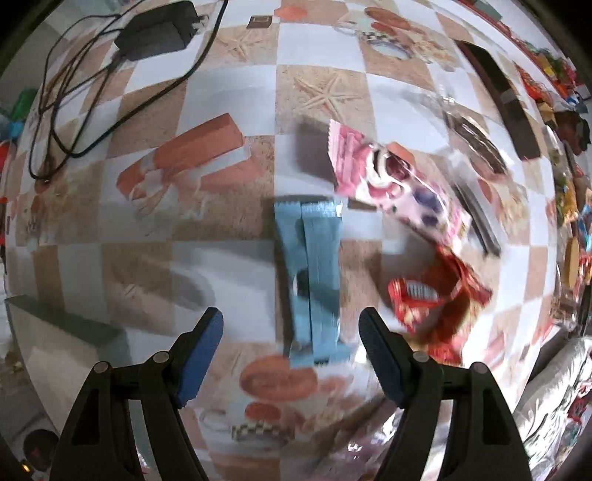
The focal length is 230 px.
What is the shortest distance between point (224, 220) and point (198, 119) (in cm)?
5.5

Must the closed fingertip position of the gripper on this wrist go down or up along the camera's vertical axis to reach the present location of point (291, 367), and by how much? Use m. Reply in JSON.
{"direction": "down", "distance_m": 0.027}

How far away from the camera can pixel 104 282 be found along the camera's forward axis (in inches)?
4.12

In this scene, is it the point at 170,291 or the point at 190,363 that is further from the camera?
the point at 170,291

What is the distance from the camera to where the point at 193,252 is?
0.342 ft

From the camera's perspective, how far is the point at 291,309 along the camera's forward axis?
0.358ft

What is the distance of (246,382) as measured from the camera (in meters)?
0.11

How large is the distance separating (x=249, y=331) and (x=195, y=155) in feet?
0.30

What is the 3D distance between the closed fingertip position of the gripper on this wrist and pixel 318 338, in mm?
27

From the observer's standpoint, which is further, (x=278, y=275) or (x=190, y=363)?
(x=278, y=275)

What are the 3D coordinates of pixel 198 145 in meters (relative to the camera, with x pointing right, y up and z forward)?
(-0.045, 0.052, 0.096)

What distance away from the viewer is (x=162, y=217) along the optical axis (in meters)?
0.10

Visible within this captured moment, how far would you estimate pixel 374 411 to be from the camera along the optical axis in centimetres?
12.0

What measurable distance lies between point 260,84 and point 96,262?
0.14 metres

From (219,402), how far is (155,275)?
0.09 metres

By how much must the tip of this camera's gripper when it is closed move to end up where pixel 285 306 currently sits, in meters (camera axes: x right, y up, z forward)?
(-0.003, 0.008, -0.022)

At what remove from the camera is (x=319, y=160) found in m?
0.10

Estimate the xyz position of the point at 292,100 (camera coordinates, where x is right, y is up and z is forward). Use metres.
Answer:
(0.000, 0.076, 0.096)

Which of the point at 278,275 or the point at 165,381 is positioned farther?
the point at 278,275

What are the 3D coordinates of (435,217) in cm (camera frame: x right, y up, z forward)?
(7.7, 1.9, 10.4)

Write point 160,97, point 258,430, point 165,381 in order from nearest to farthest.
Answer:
point 165,381 → point 160,97 → point 258,430

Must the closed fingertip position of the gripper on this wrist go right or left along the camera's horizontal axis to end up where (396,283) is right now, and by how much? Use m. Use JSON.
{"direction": "right", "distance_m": 0.055}

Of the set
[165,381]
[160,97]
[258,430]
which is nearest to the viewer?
[165,381]

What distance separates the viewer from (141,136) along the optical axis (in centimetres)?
9.3

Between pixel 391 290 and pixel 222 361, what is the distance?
3.87 inches

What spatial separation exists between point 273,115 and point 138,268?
0.11 m

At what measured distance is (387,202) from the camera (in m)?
0.10
